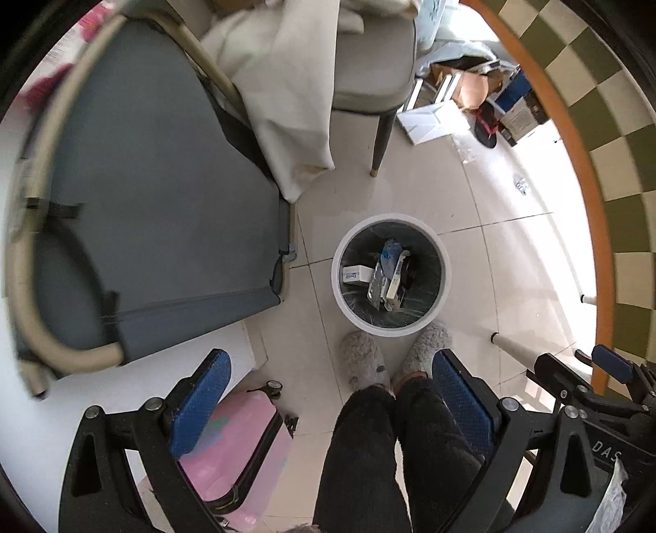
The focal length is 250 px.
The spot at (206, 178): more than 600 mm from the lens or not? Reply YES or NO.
NO
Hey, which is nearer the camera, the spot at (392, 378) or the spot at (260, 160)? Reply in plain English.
Of the spot at (392, 378) and the spot at (260, 160), nearest the camera position is the spot at (260, 160).
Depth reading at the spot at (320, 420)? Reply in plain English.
The spot at (320, 420) sits 773 mm from the camera.
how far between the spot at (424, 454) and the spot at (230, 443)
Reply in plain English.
The vector from the spot at (424, 454) to the spot at (230, 443) has a length of 409 mm.
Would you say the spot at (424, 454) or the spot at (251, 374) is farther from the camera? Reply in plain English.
Comparing the spot at (424, 454) with the spot at (251, 374), the object at greater depth is the spot at (251, 374).
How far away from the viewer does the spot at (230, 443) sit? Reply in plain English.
The range from the camera to the spot at (230, 443) is 443 mm.
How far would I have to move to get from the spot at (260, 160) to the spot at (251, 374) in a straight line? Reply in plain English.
Measured point to point, the spot at (260, 160) and the spot at (251, 374) are 653 mm apart.
